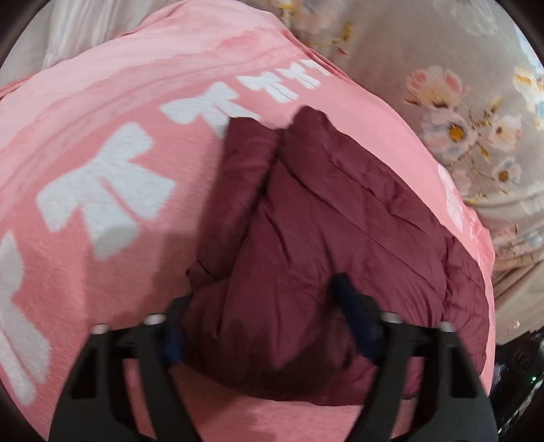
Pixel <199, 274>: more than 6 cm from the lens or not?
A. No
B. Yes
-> B
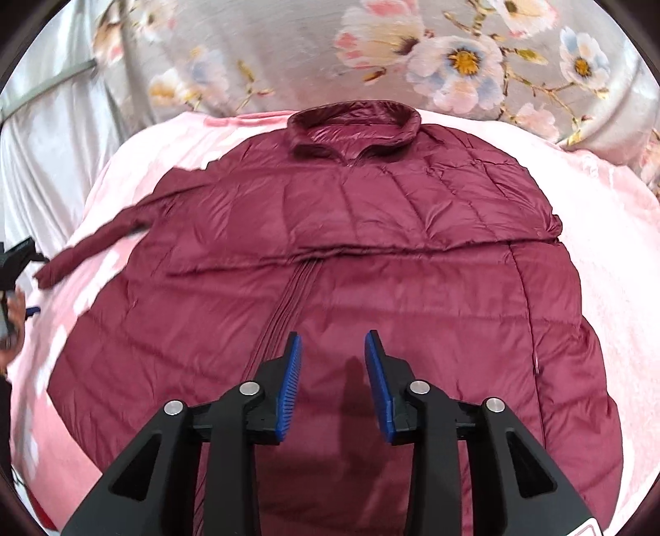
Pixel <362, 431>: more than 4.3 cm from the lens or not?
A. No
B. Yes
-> B
